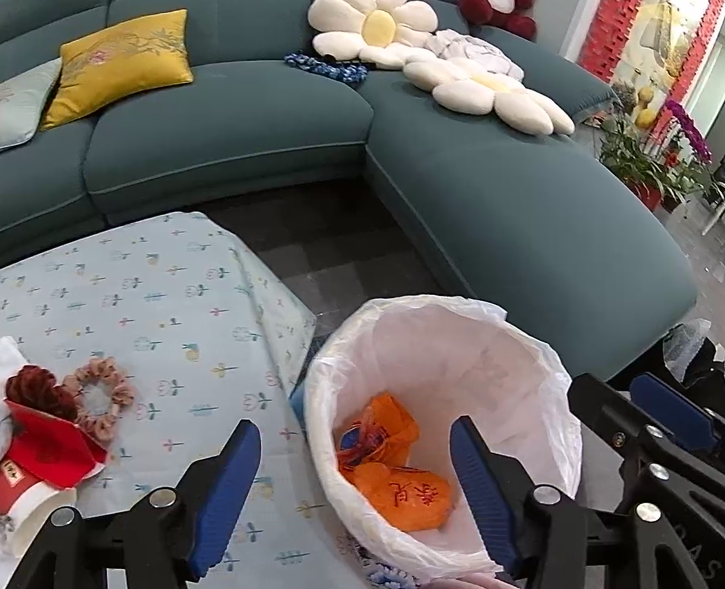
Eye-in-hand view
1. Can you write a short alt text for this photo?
A black gripper hovers over a lined bin beside a patterned table in a living room.
2. Which one is less deep in the scene, the pale blue flower-print cloth located at <158, 308> or the teal corner sofa located at <243, 133>?
the pale blue flower-print cloth
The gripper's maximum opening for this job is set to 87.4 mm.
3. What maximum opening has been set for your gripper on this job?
My gripper's maximum opening is set to 87.4 mm.
4. Figure out whether the point at <81, 387> or the white bag located at <532, 368> is nearer the camera.
the point at <81, 387>
5. Between the point at <427, 213> and the white bag located at <532, 368>, what's the distance?
16.9 inches
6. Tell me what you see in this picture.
I see a living room with a teal corner sofa and cushions, a table under a printed cloth, and a bin with a white liner holding orange items, with gripper parts in the foreground.
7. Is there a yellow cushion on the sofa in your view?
Yes, there is.
